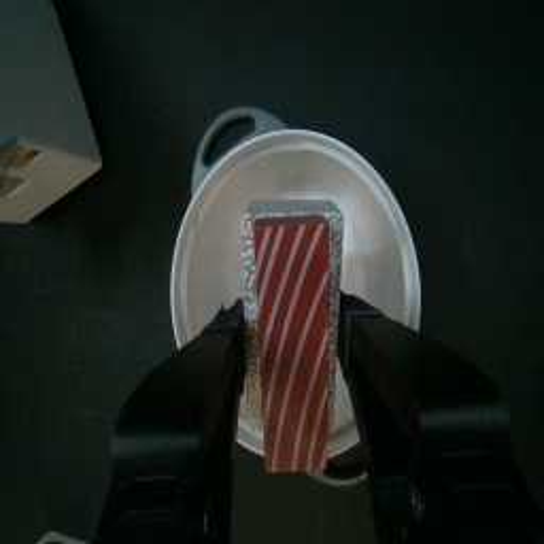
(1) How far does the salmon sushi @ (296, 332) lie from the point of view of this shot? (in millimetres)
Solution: 115 mm
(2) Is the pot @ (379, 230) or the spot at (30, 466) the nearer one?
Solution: The pot @ (379, 230)
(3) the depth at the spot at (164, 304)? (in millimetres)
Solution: 230 mm
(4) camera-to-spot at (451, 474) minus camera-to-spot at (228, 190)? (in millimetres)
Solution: -105 mm
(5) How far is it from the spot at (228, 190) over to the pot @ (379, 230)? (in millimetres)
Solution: 78 mm
